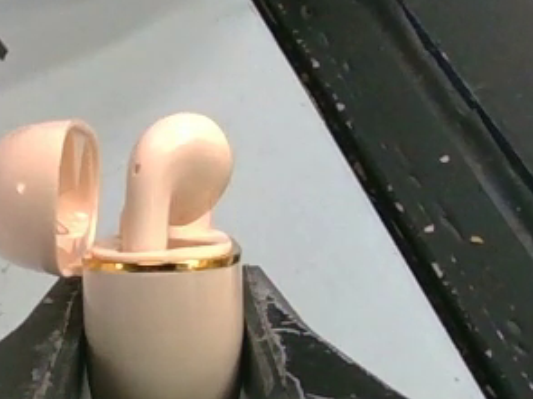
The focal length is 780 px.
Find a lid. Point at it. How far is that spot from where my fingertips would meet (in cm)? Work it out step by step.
Where the fingertips would meet: at (172, 288), depth ≈ 14.9 cm
Lid: at (38, 170), depth ≈ 10.4 cm
Forward = object depth − fingertip depth = 10.4 − 14.9 = -4.5 cm
Right of the fingertips ≈ -1.7 cm
Down from the fingertips ≈ -2.1 cm
Straight-line distance = √(forward² + right² + down²) = √((-4.5)² + (-1.7)² + (-2.1)²) = 5.2 cm
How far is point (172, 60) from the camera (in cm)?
45.9
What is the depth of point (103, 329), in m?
0.10
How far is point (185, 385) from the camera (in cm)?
10.2
